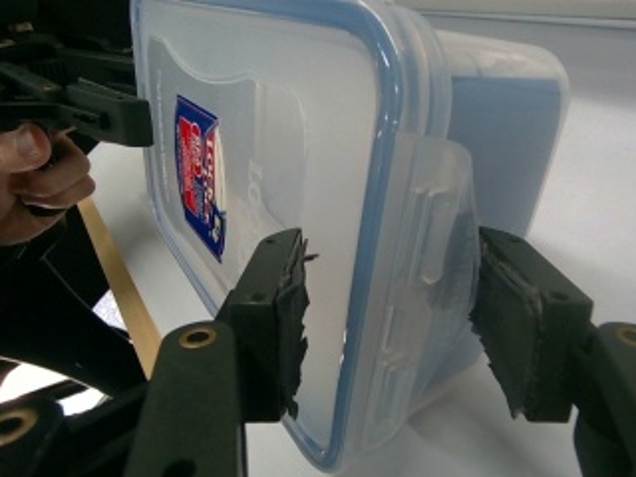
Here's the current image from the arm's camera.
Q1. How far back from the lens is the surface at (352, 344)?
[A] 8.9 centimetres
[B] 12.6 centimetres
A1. [A] 8.9 centimetres

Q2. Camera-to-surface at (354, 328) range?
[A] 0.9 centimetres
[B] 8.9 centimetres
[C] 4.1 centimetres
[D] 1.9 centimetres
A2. [B] 8.9 centimetres

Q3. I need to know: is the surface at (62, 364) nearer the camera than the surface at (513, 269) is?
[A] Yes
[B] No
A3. [B] No

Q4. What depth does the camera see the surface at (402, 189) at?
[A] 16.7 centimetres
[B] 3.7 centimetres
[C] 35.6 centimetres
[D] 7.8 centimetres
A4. [D] 7.8 centimetres

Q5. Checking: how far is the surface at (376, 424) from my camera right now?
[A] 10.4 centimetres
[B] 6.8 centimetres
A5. [A] 10.4 centimetres

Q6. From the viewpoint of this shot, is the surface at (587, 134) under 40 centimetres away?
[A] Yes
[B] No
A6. [A] Yes

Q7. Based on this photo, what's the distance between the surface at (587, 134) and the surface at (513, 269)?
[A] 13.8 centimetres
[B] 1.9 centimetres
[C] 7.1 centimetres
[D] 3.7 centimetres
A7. [A] 13.8 centimetres

